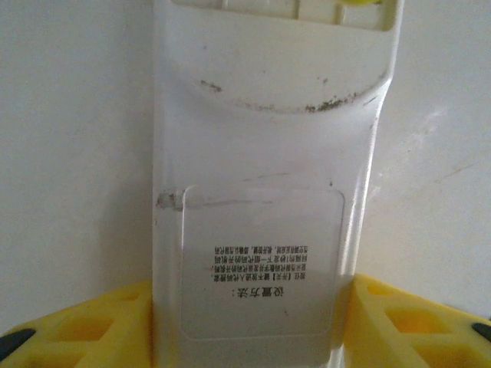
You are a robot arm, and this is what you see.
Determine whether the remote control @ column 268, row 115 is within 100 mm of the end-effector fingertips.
Yes.
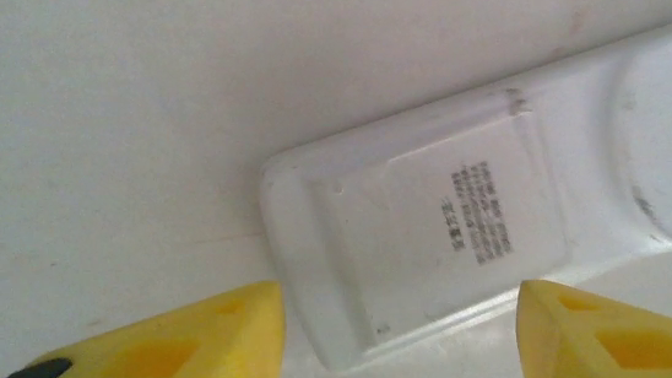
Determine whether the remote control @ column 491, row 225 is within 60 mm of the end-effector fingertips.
Yes.
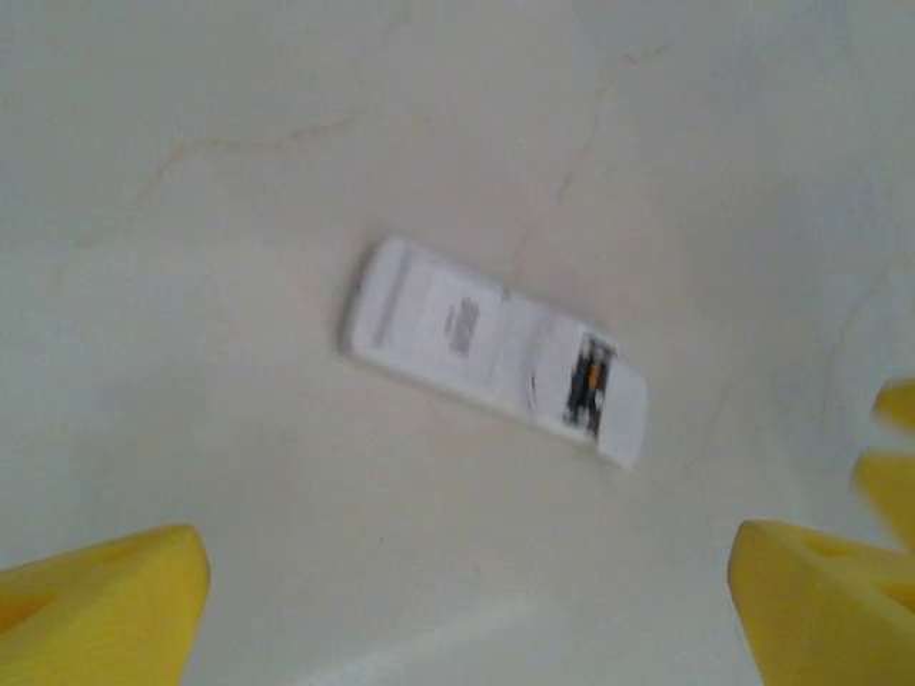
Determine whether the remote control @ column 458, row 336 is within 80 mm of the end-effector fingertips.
No.
